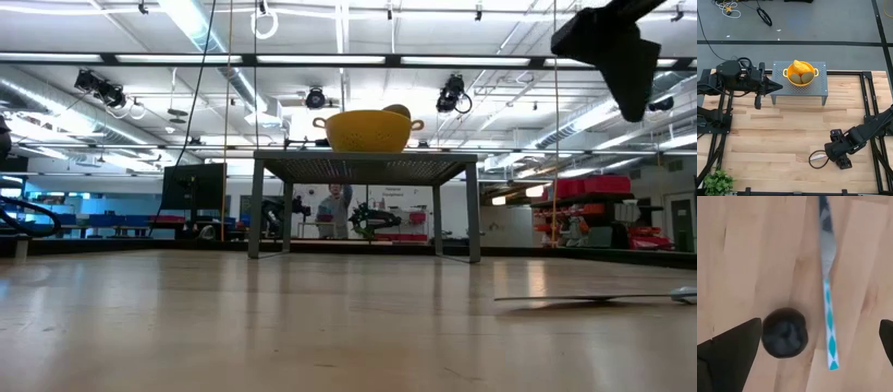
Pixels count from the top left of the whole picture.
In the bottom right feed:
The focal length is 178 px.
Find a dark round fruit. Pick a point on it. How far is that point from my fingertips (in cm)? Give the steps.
Where the fingertips would meet: at (824, 325), depth ≈ 10.9 cm
Dark round fruit: at (785, 333), depth ≈ 18.9 cm
Forward = object depth − fingertip depth = 18.9 − 10.9 = 8.0 cm
Right of the fingertips ≈ -3.4 cm
Down from the fingertips ≈ 2.2 cm
Total distance = √(forward² + right² + down²) = √(8.0² + (-3.4)² + 2.2²) = 9.0 cm
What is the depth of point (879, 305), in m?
0.220
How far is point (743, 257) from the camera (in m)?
0.221
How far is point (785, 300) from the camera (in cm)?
22.7
